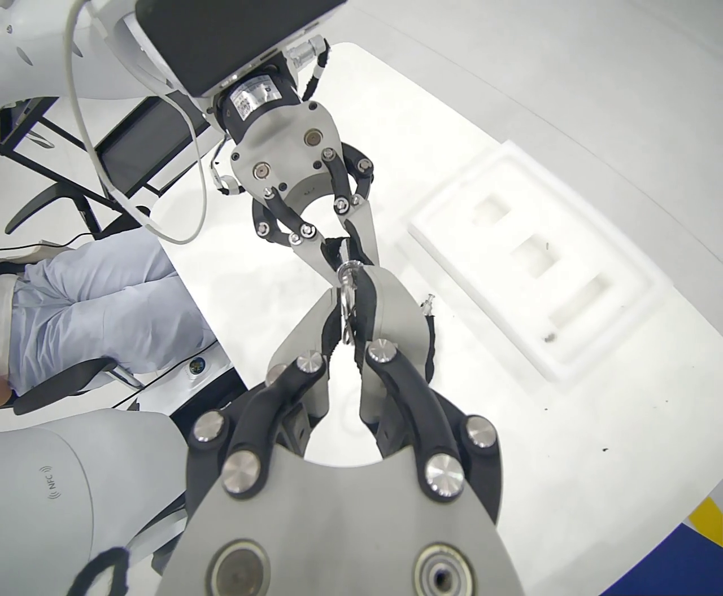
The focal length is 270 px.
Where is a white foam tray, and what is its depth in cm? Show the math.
Location: (556, 276)
Edge pixels: (482, 309), (591, 207)
Apparent span = √((591 − 482)² + (309 − 207)²) = 149 px
True span ≈ 21.9 cm
Depth = focal length × true span / apparent span = 270 × 21.9 / 149 = 39.7 cm
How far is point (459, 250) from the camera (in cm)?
40.0
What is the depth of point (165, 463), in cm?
41.0
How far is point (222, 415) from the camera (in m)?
0.073
